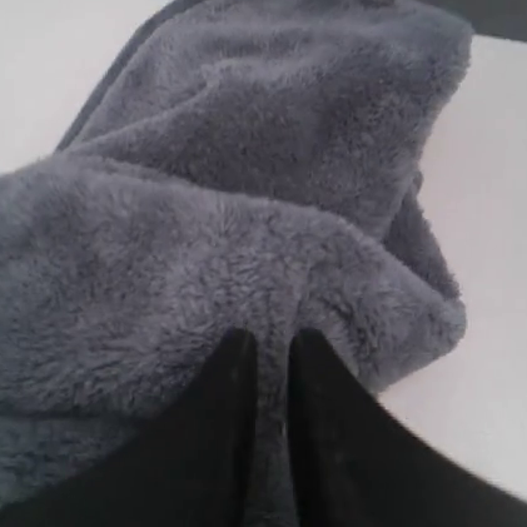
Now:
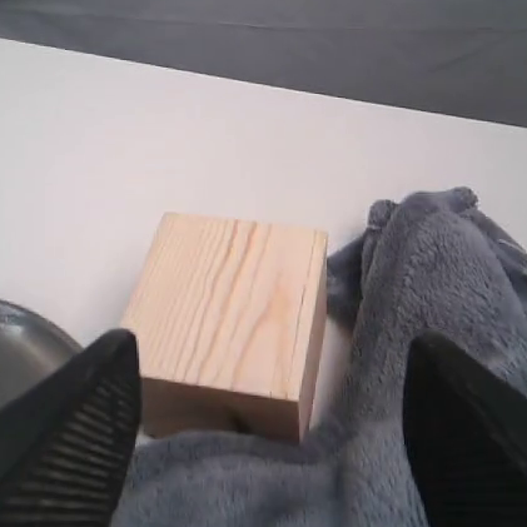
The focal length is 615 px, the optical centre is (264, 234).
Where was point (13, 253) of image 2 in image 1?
out of view
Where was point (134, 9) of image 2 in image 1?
out of view
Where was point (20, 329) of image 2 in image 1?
out of view
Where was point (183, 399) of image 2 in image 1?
out of view
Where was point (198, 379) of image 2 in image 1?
out of view
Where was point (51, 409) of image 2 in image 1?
on the gripper
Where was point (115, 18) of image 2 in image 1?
out of view
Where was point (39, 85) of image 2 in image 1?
out of view
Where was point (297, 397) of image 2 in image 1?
out of view
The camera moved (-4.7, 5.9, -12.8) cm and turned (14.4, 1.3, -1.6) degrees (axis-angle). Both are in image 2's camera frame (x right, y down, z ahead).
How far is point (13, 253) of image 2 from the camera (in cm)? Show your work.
Same point in image 1: out of view, so can't triangulate
Depth: about 37.3 cm
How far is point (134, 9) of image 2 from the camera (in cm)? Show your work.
Same point in image 1: out of view, so can't triangulate
Depth: about 81.6 cm
